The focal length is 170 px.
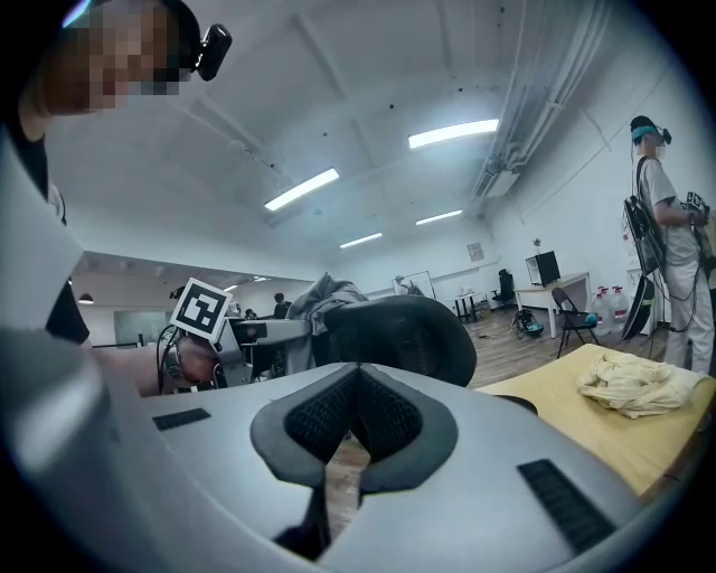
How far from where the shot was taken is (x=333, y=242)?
17.413ft

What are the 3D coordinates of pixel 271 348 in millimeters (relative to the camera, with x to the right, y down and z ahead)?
(-140, 104, 241)

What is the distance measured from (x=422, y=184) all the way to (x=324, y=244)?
3404 mm

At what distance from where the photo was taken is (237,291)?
4753mm

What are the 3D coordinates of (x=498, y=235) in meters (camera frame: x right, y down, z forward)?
(3.906, -1.336, 3.894)

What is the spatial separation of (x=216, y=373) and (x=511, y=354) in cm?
291.6

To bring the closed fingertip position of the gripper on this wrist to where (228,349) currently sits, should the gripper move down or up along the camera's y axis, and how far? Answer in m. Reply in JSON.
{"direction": "down", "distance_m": 0.034}

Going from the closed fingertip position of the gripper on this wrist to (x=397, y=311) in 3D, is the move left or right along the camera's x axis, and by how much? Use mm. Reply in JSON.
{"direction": "right", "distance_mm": 57}

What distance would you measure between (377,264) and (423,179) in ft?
8.989

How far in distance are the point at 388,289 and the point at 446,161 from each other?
3688 mm

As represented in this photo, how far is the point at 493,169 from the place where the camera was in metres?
2.296

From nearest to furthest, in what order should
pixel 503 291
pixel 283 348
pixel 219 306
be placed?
pixel 219 306, pixel 283 348, pixel 503 291

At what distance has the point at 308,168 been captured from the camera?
2.663m

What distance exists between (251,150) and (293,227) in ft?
7.975

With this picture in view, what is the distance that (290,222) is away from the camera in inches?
158.65

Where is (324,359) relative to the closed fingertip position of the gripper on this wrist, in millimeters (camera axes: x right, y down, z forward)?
(-47, 67, 141)

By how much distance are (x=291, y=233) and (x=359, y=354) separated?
481.9cm

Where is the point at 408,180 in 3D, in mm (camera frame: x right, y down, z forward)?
(1075, -2232, 3293)

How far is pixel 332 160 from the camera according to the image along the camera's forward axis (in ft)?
8.582

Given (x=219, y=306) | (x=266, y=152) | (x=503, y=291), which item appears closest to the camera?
(x=219, y=306)

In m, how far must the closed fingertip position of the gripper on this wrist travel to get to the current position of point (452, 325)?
0.174

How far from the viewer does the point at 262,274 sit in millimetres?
3532

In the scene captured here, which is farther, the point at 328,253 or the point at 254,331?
the point at 328,253

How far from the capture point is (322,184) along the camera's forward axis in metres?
2.125

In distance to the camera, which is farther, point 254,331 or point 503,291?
point 503,291

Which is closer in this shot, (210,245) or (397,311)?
(397,311)

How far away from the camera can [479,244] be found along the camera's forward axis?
4.421m
